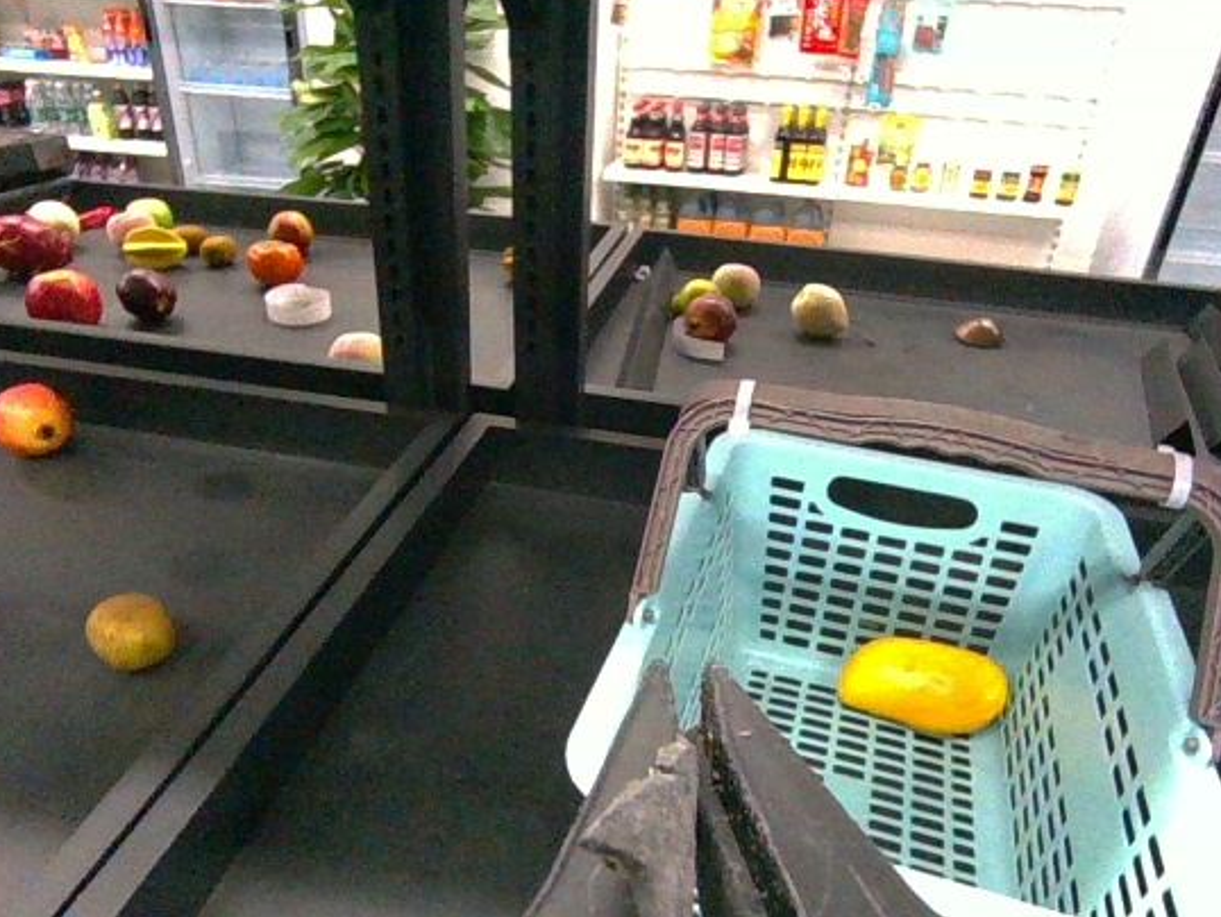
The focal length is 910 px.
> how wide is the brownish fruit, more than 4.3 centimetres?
Yes.
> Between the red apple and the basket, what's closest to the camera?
The basket.
